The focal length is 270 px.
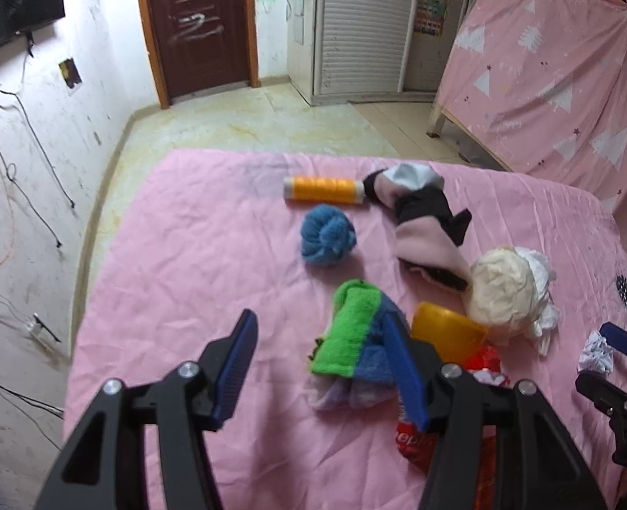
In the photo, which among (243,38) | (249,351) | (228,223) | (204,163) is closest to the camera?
(249,351)

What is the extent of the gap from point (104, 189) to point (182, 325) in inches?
66.24

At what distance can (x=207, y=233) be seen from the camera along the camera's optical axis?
0.580 ft

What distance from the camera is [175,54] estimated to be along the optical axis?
1.57 meters

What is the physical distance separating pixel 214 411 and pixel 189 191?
0.18 meters

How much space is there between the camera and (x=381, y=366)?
0.348 feet

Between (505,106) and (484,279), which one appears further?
(505,106)

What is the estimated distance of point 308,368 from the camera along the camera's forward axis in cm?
13.1

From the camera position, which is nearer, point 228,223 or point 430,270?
point 430,270

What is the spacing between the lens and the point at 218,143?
153.4cm

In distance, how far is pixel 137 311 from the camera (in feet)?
0.47

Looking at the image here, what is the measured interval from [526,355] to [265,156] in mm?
254

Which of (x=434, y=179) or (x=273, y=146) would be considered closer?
(x=434, y=179)

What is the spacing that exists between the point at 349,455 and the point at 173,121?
7.494 ft

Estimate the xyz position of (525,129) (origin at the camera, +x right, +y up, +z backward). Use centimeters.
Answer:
(105.6, 62.9, -95.8)

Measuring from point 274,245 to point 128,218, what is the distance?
128 millimetres

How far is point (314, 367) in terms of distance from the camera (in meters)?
0.11

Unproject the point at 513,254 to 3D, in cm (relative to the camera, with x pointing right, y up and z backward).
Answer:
(10.9, 0.0, -12.0)

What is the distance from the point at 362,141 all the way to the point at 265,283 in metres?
1.61

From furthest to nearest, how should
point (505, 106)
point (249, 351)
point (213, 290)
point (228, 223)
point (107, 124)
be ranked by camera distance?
point (107, 124), point (505, 106), point (228, 223), point (213, 290), point (249, 351)

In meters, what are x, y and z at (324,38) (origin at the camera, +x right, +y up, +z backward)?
(0.064, 1.422, -1.393)

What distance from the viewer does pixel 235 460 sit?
0.10 meters

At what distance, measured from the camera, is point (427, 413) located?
0.06 meters
